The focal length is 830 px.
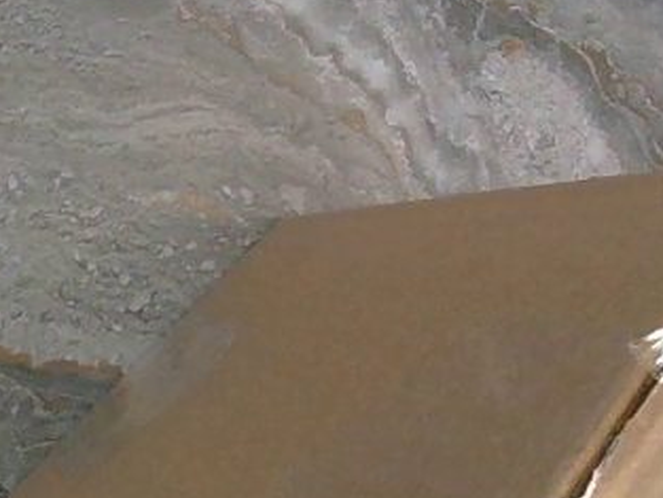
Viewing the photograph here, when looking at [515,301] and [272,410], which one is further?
[272,410]

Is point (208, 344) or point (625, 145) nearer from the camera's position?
point (208, 344)

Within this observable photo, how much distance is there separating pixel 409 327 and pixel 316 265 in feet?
0.199

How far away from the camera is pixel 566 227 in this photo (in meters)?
0.141

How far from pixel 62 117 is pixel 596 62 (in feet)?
0.683

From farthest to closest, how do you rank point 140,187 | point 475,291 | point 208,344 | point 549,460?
point 140,187, point 208,344, point 475,291, point 549,460

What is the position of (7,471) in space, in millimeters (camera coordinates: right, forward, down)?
(-84, 217, 58)

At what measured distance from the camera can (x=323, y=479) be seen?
125 millimetres

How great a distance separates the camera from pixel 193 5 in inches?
9.59

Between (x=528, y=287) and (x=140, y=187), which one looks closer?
(x=528, y=287)

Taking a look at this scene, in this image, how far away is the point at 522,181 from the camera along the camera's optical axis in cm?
30.8

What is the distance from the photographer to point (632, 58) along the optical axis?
0.340m

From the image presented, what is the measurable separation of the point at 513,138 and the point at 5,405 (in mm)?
193

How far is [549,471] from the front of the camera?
0.320ft

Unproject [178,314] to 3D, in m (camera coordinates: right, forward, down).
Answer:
(-0.043, 0.240, 0.019)

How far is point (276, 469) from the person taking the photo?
5.39 inches

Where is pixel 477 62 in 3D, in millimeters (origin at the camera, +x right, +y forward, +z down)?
(52, 297, -66)

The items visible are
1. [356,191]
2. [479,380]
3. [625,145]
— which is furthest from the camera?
[625,145]

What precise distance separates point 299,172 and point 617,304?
0.516ft

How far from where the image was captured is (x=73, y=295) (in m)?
0.226

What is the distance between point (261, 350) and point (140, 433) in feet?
0.114

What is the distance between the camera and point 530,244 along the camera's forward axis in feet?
0.472

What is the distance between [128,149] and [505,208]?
4.56 inches
